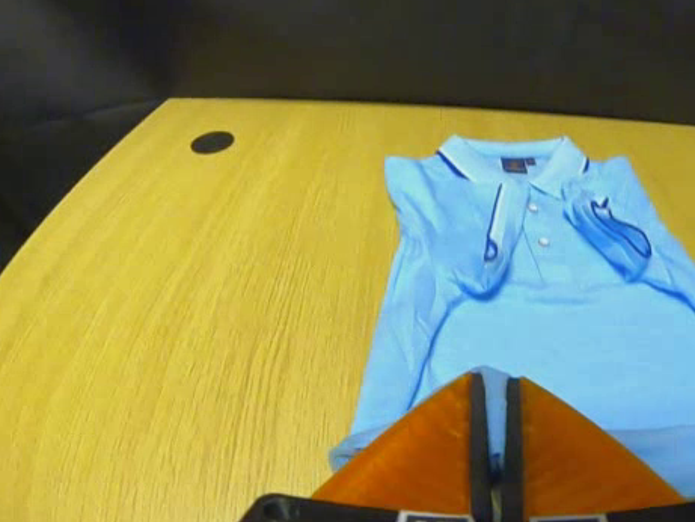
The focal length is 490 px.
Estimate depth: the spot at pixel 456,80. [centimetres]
56.4 cm
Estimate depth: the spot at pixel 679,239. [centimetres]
36.6 cm
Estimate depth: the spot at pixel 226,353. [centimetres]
32.4 cm
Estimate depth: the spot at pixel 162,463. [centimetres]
26.1 cm
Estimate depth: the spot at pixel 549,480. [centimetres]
8.7 cm
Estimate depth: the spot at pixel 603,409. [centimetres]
25.5 cm
